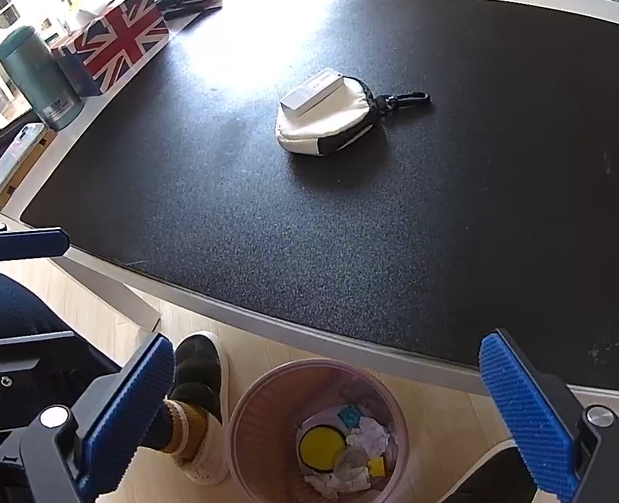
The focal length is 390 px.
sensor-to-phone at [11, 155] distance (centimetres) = 40.6
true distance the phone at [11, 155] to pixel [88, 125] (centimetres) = 13.0
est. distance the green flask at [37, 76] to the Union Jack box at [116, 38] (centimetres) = 12.8
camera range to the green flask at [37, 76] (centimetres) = 38.0
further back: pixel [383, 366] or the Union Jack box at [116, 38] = Union Jack box at [116, 38]
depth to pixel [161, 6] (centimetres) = 53.1
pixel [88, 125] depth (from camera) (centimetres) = 42.3
